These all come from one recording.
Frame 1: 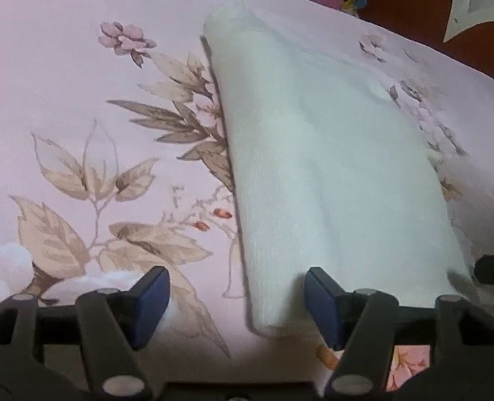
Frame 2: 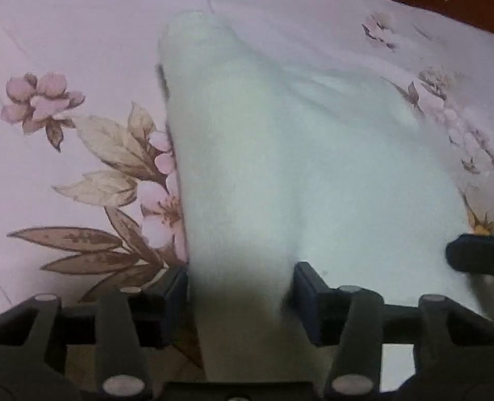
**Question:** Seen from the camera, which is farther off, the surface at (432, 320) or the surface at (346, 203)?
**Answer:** The surface at (346, 203) is more distant.

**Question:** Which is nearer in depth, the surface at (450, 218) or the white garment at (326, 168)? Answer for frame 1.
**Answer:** Pretty sure it's the white garment at (326, 168).

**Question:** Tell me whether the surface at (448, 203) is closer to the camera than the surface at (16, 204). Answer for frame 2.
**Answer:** No

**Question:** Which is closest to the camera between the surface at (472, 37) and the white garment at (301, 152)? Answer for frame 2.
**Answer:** The nearer one is the white garment at (301, 152).

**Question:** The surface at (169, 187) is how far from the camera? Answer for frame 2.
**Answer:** Estimated at 20.0 centimeters.

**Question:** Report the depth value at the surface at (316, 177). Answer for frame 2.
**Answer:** The surface at (316, 177) sits about 18.6 centimeters away.

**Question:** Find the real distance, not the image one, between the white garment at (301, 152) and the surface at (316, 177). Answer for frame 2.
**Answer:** Roughly 1.4 centimeters in a straight line.

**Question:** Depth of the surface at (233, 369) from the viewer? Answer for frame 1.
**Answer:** About 16.4 centimeters.

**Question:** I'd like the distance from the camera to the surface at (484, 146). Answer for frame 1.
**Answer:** About 51.3 centimeters.

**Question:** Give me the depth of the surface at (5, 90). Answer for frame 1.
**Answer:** Its depth is about 19.6 centimeters.

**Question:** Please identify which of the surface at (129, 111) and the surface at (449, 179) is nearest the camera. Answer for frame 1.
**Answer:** The nearer one is the surface at (129, 111).

